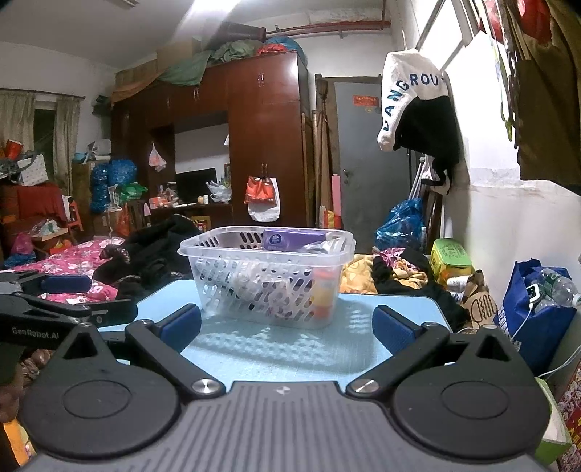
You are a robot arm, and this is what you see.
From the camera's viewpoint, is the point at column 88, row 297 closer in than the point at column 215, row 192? Yep
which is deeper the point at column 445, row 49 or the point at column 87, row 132 It's the point at column 87, row 132.
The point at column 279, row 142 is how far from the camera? The camera is 250 centimeters from the point at column 279, row 142.
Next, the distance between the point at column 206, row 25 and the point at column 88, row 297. approx 322 centimeters
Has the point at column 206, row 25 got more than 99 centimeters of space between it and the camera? Yep
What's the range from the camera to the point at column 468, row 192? 111 centimeters or so.
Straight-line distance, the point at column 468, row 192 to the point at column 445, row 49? Around 85 centimeters, point to point.
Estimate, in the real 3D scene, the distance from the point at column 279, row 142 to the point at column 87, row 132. About 289 centimeters apart.
